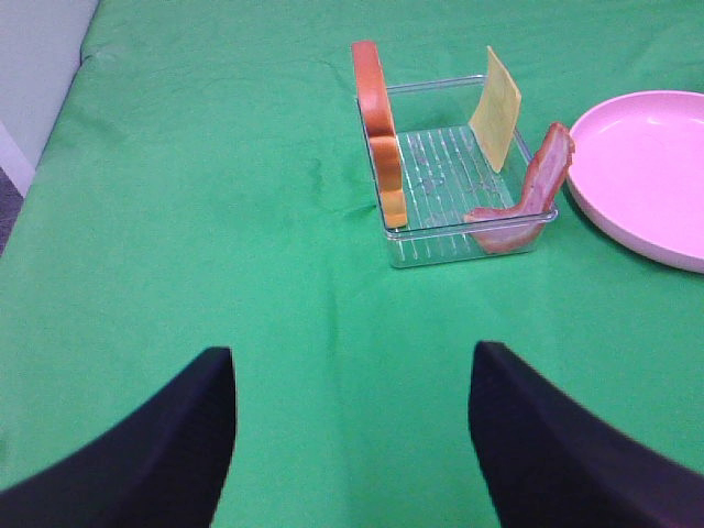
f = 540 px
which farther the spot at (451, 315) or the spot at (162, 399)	spot at (451, 315)
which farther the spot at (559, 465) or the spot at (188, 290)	spot at (188, 290)
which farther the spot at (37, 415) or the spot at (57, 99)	spot at (57, 99)
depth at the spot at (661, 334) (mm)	393
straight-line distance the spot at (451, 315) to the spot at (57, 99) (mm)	510
